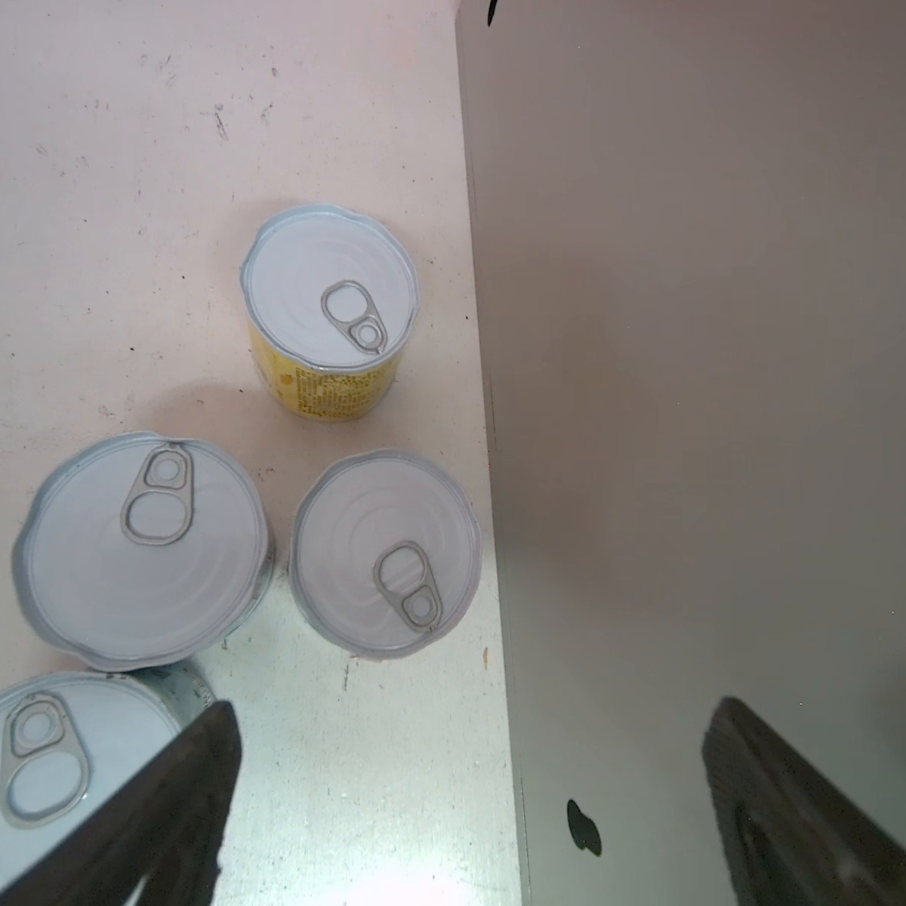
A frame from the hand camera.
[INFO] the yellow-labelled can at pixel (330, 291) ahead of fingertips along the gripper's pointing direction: 15.9 cm
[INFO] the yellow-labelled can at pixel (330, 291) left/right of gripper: left
